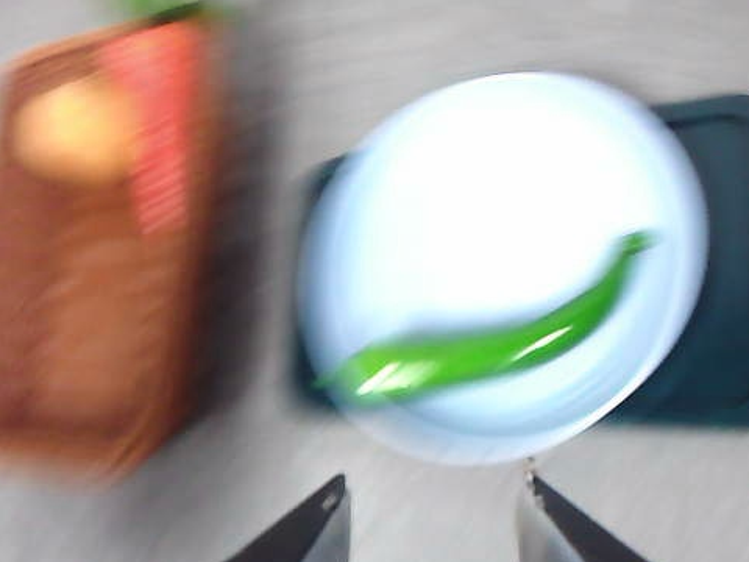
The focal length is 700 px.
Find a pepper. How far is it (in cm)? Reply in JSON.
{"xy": [486, 341], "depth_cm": 33.5}
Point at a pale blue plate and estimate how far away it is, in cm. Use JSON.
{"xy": [501, 172], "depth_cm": 37.6}
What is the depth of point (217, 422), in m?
0.434
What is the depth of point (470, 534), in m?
0.356
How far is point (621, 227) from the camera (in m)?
0.342
